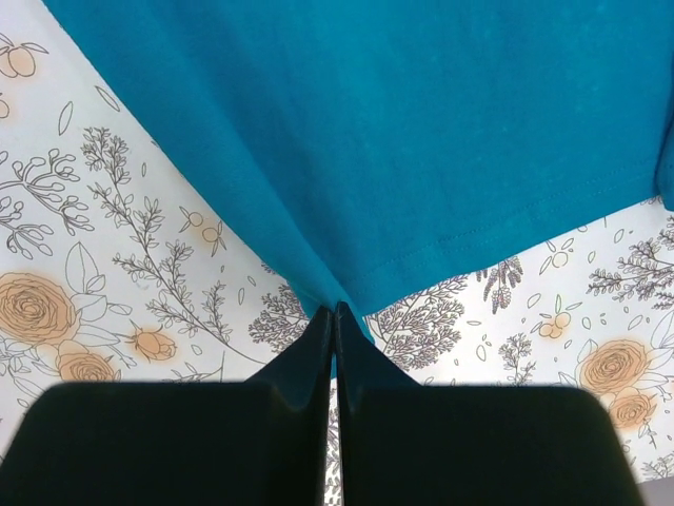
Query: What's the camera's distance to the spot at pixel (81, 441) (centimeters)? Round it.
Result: ~3 centimeters
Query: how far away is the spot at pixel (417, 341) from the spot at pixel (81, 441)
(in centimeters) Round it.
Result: ~19 centimeters
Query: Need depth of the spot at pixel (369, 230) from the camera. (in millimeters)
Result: ~181 millimeters
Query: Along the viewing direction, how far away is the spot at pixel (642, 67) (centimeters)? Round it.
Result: ~16 centimeters
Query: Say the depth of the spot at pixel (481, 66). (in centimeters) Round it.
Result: ~16 centimeters
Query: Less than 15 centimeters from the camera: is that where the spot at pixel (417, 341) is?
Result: No
